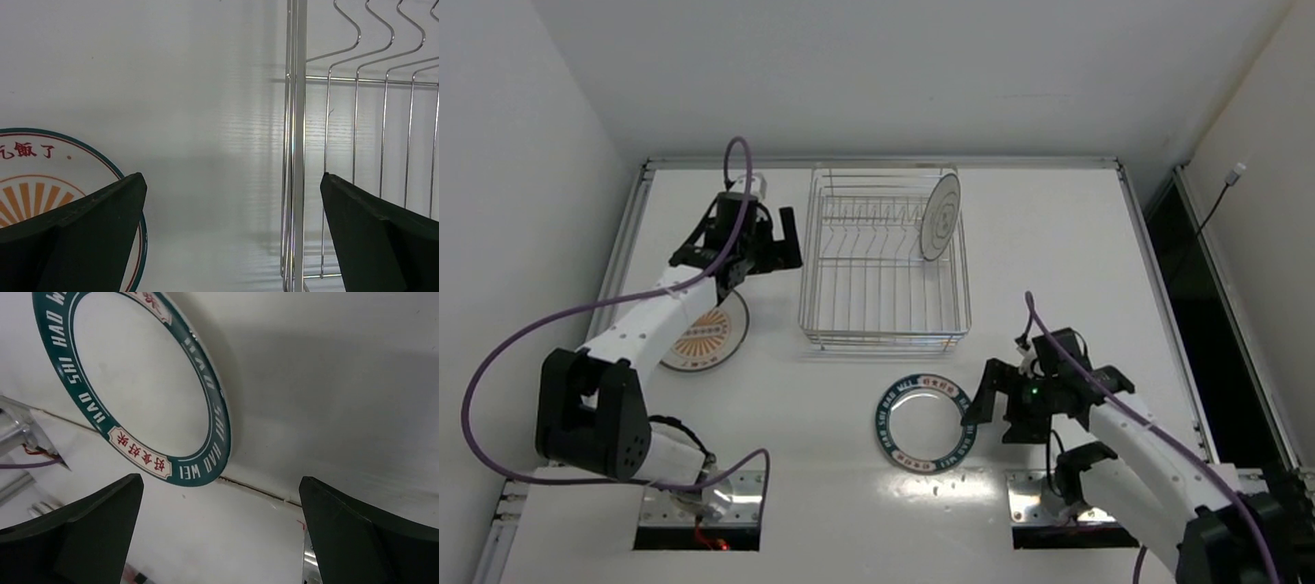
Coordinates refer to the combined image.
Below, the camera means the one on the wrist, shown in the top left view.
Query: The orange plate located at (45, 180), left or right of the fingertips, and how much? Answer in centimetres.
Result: left 17.0 centimeters
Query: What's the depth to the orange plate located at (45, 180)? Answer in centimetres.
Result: 26.1 centimeters
